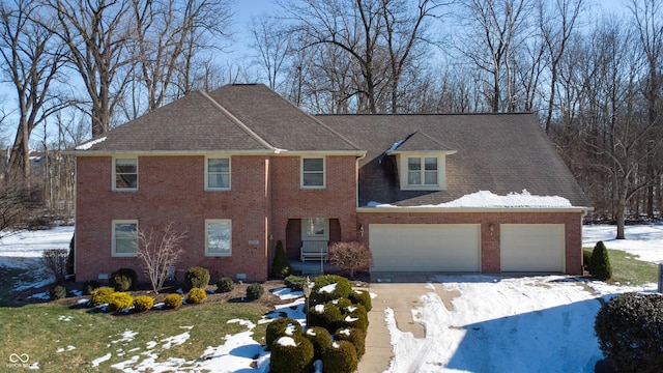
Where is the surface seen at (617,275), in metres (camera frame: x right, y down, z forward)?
(10.87, 3.36, 16.78)

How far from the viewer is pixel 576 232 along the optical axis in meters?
16.9

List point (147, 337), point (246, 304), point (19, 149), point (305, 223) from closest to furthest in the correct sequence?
point (147, 337) < point (246, 304) < point (305, 223) < point (19, 149)

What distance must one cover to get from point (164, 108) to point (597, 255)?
1720 cm

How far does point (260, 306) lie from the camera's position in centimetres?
1311

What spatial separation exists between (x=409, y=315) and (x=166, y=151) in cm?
975

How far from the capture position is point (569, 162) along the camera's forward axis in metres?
36.8

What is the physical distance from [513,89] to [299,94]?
18.1m

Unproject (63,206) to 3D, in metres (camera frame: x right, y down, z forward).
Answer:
(-22.92, 1.73, 37.84)

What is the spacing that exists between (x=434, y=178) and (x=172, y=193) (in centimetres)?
1009

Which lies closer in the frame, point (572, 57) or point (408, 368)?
point (408, 368)

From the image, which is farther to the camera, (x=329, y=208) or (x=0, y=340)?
(x=329, y=208)

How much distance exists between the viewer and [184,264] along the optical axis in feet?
51.6

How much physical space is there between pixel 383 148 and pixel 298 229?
17.0ft

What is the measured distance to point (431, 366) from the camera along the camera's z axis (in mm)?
9312

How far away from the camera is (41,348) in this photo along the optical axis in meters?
10.4

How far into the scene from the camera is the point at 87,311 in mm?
12977

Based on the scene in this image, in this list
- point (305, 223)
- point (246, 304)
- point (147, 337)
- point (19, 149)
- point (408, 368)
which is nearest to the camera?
point (408, 368)

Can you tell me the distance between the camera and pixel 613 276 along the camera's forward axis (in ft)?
54.3

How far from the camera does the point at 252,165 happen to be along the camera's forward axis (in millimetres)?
15711

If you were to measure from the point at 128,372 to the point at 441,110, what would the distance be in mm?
35290

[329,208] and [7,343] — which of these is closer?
[7,343]

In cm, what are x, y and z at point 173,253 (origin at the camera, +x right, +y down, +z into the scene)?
(-542, 229, 1516)
